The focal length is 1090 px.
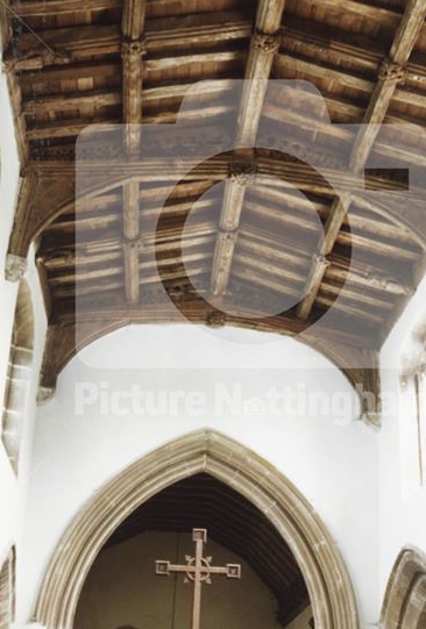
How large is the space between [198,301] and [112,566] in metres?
6.27

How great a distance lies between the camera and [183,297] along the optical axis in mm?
12468

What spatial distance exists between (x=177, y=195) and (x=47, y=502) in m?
3.53

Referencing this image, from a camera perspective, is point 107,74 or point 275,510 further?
point 275,510

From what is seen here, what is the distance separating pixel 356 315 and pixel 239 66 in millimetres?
4065

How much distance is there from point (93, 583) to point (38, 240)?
818 centimetres

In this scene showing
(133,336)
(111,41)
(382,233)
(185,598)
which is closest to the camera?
(111,41)

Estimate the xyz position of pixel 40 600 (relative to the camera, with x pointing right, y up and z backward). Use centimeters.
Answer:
(-171, -283, -1100)

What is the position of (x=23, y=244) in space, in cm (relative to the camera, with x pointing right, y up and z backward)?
(-153, 57, -883)

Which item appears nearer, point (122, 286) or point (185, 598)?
point (122, 286)

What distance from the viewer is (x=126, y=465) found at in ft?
38.4

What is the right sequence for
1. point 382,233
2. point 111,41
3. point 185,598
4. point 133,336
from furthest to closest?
1. point 185,598
2. point 133,336
3. point 382,233
4. point 111,41

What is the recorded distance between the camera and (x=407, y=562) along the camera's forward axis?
10419mm

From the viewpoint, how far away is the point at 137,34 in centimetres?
794

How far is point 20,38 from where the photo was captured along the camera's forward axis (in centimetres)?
776

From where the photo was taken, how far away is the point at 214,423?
1201 centimetres

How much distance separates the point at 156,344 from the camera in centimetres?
1235

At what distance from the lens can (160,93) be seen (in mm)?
8847

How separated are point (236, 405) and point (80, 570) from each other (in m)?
2.43

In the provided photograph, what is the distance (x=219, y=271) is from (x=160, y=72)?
11.4ft

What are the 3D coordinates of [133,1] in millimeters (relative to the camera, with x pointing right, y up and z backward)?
(-565, 2214, -7595)

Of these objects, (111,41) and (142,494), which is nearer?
(111,41)

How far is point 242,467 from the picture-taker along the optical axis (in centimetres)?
1187
